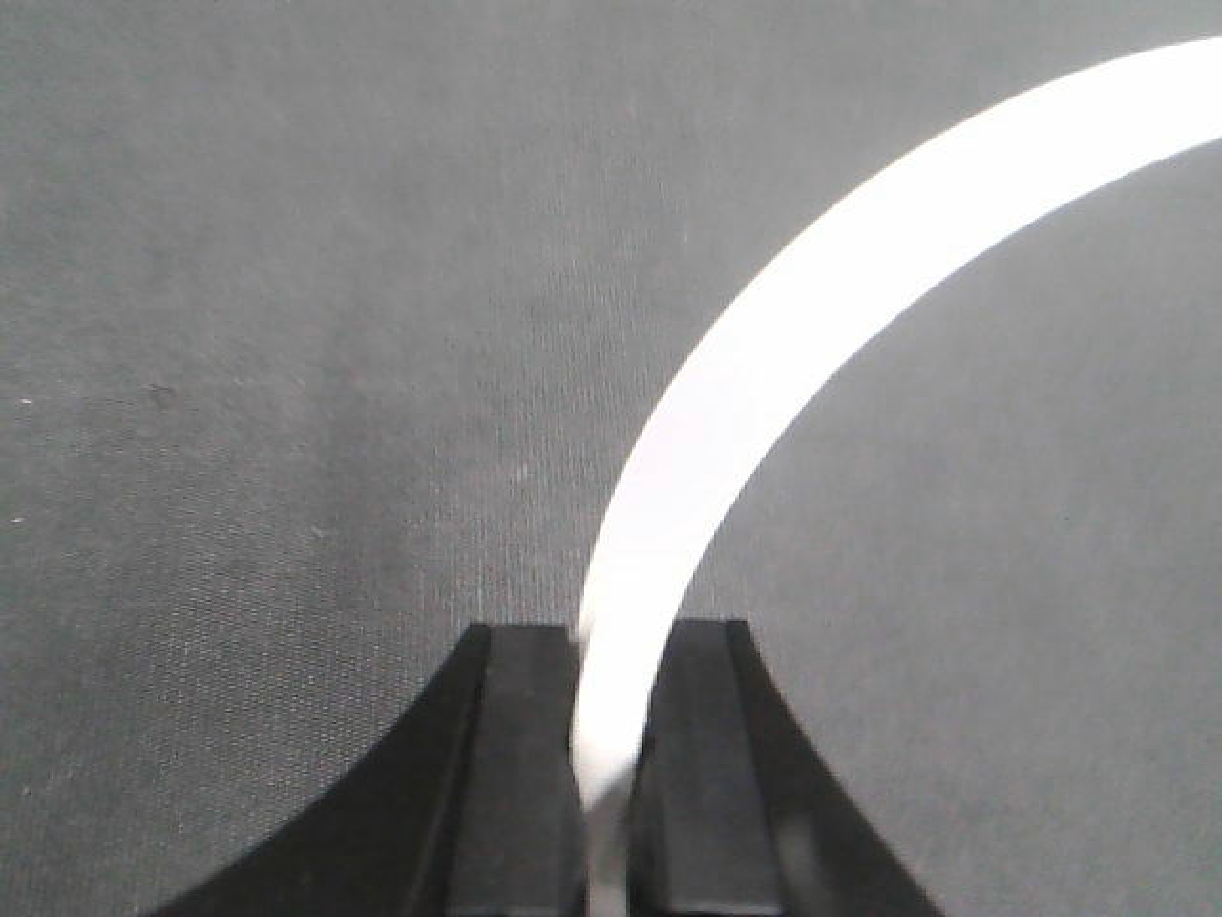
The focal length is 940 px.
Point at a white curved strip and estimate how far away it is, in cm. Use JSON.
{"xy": [1100, 123], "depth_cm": 8.5}
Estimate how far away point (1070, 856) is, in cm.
29.1
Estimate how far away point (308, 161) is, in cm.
39.4
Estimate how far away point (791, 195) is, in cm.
41.0
